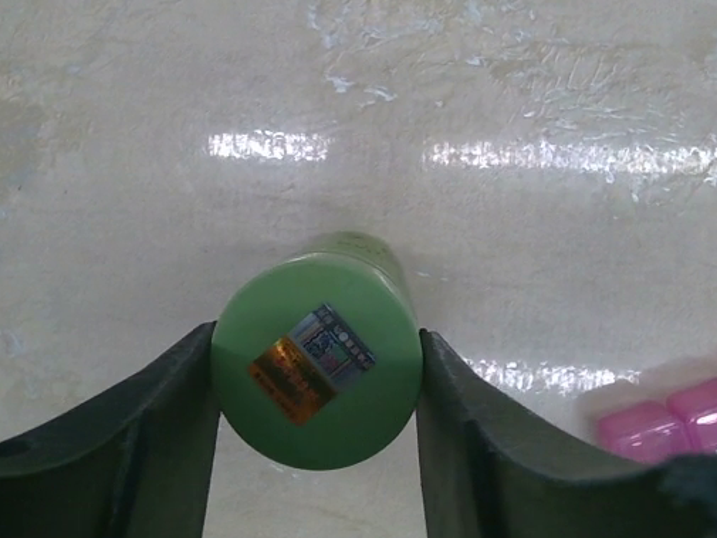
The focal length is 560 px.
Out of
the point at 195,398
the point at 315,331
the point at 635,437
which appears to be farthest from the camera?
the point at 635,437

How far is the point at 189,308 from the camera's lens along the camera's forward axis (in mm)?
237

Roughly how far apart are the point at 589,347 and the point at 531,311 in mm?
28

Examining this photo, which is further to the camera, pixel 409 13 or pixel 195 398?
pixel 409 13

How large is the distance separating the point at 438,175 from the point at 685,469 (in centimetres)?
19.5

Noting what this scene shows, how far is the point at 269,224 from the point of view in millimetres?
230

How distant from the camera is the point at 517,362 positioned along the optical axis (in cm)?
23.1

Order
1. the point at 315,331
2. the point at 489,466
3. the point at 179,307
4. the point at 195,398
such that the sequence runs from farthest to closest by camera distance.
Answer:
the point at 179,307, the point at 315,331, the point at 195,398, the point at 489,466

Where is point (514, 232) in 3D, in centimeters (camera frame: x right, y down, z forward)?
(6.3, -1.5, 22.4)

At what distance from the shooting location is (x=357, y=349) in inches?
4.99

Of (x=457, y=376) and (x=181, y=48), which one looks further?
(x=181, y=48)

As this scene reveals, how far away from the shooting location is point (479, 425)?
0.271 feet

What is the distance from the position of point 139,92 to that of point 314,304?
15.3 cm

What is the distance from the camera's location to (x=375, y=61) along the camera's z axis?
0.719 feet

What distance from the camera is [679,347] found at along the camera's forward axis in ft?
0.739

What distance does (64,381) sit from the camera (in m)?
0.246

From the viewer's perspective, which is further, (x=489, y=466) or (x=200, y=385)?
(x=200, y=385)

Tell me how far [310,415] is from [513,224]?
13.1 centimetres

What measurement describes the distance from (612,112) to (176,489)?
208 millimetres

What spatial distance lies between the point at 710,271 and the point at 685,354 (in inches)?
1.36

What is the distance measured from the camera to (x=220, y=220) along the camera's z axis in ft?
0.760

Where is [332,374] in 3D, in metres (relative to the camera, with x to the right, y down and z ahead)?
(-0.006, 0.024, 0.127)

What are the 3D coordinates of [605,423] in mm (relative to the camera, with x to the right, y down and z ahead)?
(98, 61, 222)
